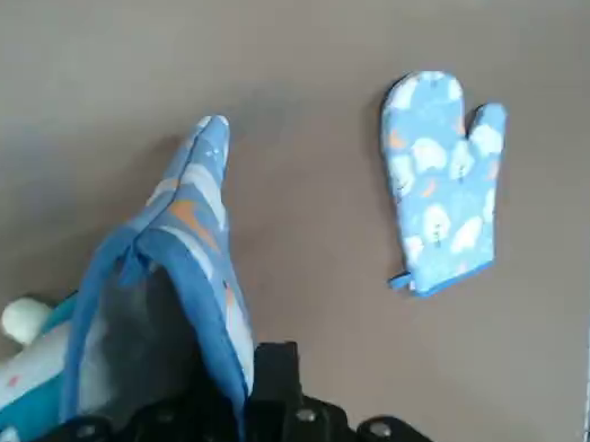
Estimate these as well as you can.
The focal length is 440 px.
Q1. Could you tell me how far apart point (88, 35) and point (260, 26) really are? (Unit: millimetres) Format: JSON
A1. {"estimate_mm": 147}

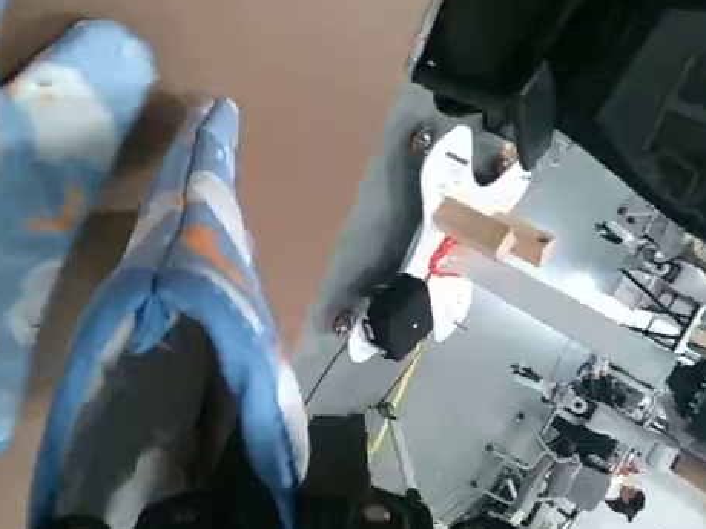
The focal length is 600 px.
Q2. Could you tell me how far apart point (13, 13) and point (654, 457) really are? (Unit: millimetres) Format: JSON
A2. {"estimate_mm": 1932}

